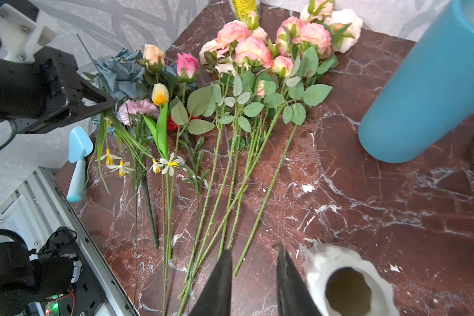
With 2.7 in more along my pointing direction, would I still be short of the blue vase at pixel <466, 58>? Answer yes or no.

yes

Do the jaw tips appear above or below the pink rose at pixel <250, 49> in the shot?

below

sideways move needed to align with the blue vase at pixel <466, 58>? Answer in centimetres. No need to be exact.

17 cm right

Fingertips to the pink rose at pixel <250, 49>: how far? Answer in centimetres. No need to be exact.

approximately 36 cm

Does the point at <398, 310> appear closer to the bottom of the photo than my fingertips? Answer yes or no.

yes

